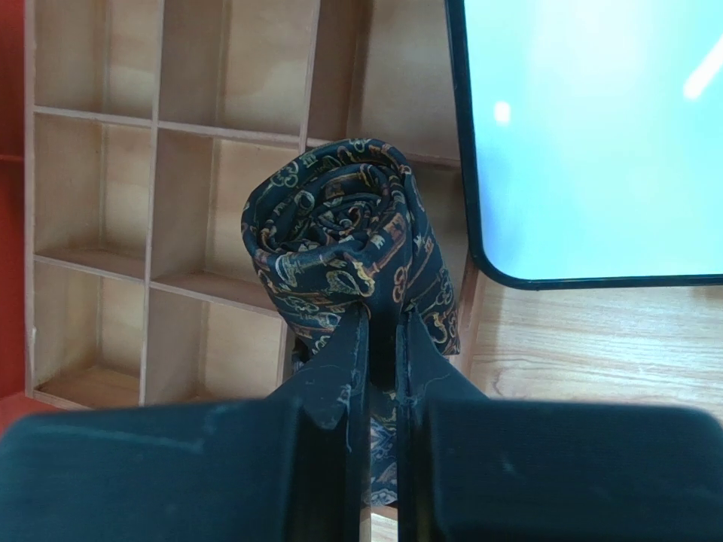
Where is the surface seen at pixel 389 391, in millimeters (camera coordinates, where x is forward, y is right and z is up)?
(133, 8, -33)

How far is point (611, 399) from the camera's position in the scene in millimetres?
237

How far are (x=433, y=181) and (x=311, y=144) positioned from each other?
67 mm

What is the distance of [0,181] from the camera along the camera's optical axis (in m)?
0.30

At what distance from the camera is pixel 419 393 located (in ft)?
0.28

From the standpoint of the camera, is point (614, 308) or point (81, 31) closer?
point (614, 308)

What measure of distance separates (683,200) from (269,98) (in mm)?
215

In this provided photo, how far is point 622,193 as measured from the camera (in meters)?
0.17

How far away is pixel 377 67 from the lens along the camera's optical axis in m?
0.25

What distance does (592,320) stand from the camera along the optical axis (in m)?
0.23

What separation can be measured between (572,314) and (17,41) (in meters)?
0.37

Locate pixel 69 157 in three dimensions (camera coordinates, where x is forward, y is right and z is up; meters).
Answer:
(0.303, -0.177, 0.069)

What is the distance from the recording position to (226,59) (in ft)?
0.93

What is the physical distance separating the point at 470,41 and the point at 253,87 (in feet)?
0.58

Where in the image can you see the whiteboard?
(658, 135)

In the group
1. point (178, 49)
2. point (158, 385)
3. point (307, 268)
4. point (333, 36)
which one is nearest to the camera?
point (307, 268)

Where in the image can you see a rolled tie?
(337, 226)

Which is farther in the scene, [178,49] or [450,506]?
[178,49]

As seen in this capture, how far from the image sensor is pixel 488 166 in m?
0.17
